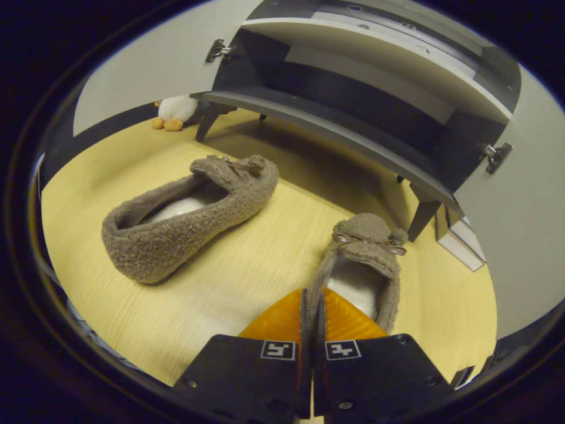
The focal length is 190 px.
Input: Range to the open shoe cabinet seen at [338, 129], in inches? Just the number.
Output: 9
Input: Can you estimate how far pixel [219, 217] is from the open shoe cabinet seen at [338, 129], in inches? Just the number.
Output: 8
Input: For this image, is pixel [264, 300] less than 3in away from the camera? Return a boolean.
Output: false
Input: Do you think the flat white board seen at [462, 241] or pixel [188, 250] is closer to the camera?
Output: pixel [188, 250]
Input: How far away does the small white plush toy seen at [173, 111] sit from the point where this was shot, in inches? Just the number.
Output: 13
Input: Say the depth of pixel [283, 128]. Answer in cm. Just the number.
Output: 49
